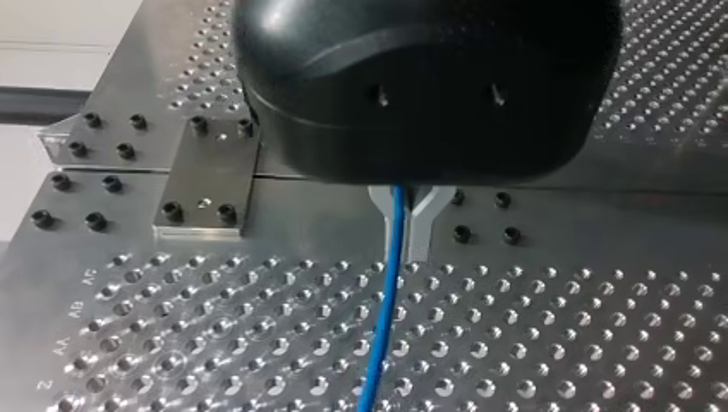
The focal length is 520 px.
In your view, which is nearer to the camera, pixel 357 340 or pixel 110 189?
pixel 357 340

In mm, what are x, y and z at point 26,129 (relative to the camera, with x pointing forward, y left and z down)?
(412, 270, -73)

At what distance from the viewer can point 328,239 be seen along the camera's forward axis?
1.000ft

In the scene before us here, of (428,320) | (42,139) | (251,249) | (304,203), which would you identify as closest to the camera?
(428,320)

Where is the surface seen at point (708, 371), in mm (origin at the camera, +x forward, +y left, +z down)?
(266, -173, 76)

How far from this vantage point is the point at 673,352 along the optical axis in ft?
0.894

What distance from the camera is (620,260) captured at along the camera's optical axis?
312 millimetres

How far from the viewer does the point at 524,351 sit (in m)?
0.267

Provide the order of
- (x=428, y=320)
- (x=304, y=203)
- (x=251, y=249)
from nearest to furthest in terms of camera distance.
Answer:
(x=428, y=320)
(x=251, y=249)
(x=304, y=203)

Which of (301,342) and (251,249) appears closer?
(301,342)

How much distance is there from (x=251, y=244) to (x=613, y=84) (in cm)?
33.0

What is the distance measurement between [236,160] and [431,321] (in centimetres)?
16.3

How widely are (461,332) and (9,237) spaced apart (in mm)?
274

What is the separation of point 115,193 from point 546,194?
0.271 meters

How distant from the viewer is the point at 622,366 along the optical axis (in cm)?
26.5

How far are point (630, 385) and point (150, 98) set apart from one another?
1.163ft

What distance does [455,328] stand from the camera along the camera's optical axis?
0.273 m

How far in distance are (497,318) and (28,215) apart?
269 mm

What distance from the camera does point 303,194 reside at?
0.327m

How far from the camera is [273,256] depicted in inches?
11.56

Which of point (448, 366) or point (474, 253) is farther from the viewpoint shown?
point (474, 253)

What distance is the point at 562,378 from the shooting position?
25.8 centimetres

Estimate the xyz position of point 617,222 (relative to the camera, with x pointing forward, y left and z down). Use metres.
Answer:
(0.332, -0.157, 0.000)
